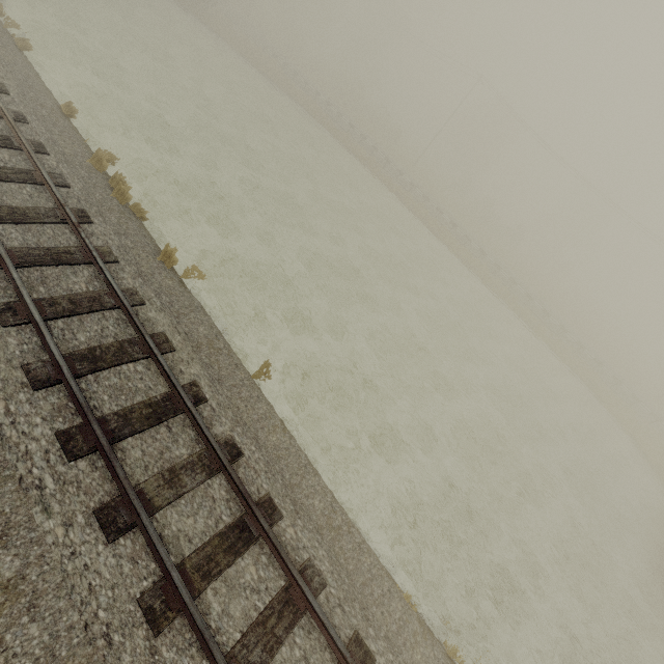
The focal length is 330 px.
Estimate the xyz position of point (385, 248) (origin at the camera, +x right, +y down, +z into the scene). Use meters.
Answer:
(3.61, -5.64, 22.41)

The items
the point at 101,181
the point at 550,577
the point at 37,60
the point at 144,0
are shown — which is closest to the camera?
the point at 101,181

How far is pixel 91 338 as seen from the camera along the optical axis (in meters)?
6.66

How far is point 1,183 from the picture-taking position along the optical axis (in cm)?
780

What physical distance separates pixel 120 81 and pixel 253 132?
8.02 m

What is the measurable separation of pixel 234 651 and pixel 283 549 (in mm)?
1439

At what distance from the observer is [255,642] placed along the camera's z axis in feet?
16.6

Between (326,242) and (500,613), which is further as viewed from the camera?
(326,242)

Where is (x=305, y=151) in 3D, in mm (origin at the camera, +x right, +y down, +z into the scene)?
(-2099, -14283, 26344)

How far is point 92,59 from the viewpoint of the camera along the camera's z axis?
17.0m

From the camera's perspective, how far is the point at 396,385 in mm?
13516

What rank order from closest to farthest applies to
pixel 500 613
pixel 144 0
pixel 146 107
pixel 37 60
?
pixel 500 613, pixel 37 60, pixel 146 107, pixel 144 0

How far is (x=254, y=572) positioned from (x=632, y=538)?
18.6 m

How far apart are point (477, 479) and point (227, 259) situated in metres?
12.5

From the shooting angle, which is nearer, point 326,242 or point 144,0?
point 326,242

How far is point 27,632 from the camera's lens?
4.11m

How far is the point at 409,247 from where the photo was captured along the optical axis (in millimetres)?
25234

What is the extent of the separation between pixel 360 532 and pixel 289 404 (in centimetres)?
386

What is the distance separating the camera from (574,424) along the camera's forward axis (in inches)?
805

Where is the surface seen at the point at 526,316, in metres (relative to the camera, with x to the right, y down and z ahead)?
(16.77, -1.30, 28.62)

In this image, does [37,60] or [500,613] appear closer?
[500,613]

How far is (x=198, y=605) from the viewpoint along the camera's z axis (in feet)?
16.5

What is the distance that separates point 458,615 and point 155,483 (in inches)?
325
